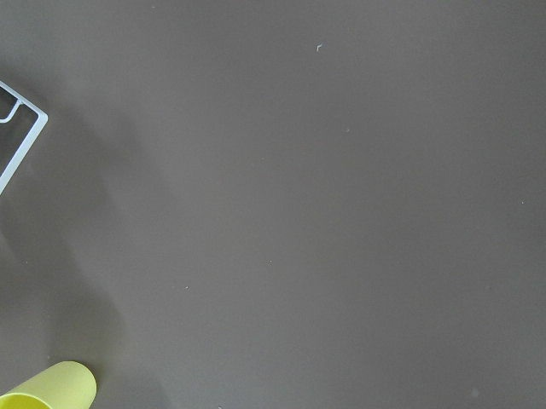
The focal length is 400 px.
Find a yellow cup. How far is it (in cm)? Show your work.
Location: (66, 385)
Edges: (19, 385), (95, 385)
Span in the image = 95 − 19 = 76 px
Actual span ≈ 7.4 cm
Distance = focal length × actual span / span in the image = 400 × 7.4 / 76 = 38.9 cm
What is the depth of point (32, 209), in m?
0.399
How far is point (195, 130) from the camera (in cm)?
38.7
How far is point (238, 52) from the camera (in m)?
0.379
